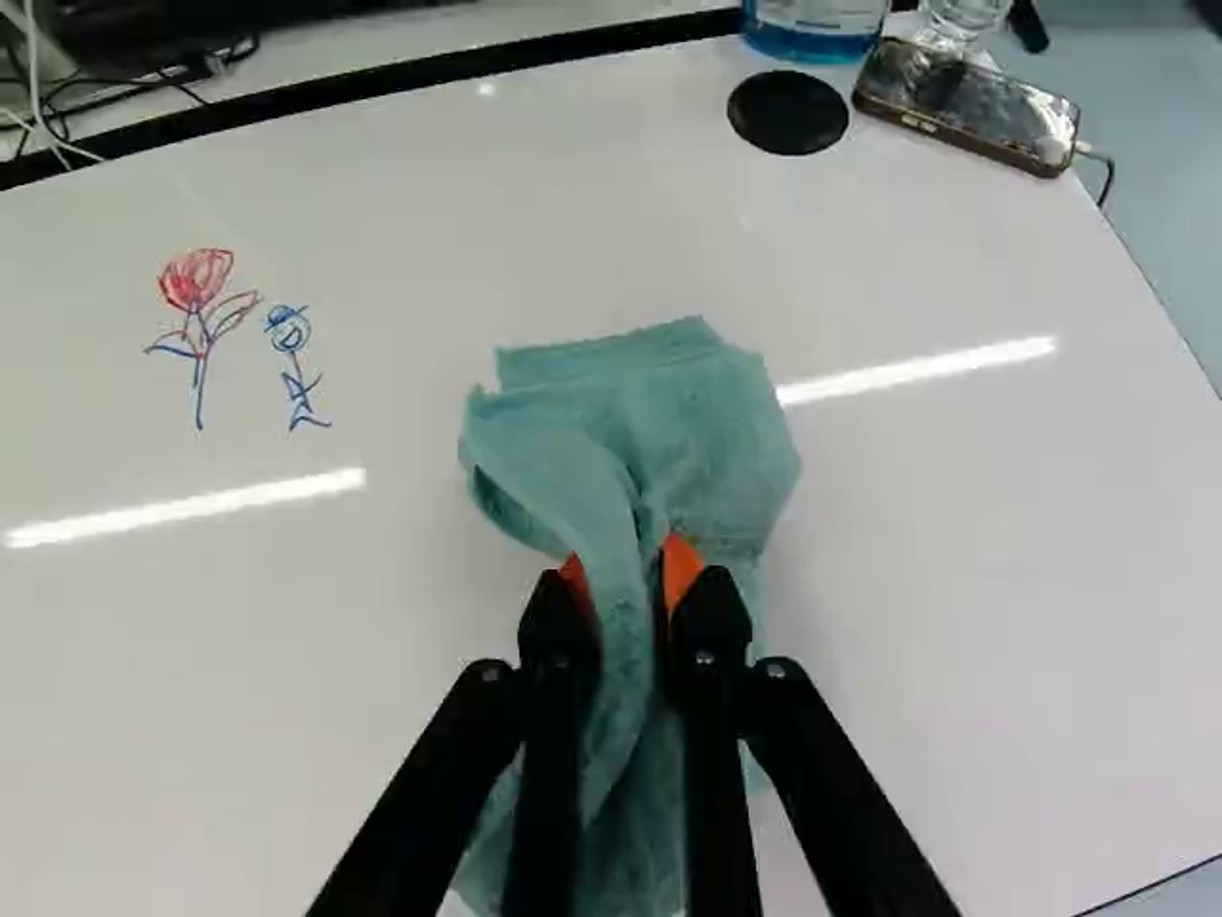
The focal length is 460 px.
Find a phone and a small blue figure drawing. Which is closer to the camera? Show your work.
Phone: pixel (969, 104), depth ≈ 32.8 cm
Small blue figure drawing: pixel (291, 342), depth ≈ 28.9 cm
Comparison: 28.9 < 32.8
Closer: small blue figure drawing
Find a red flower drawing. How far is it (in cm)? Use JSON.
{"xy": [197, 281], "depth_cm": 30.3}
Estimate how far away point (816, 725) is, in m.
0.11
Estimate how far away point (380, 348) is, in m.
0.29
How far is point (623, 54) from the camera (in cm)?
36.3
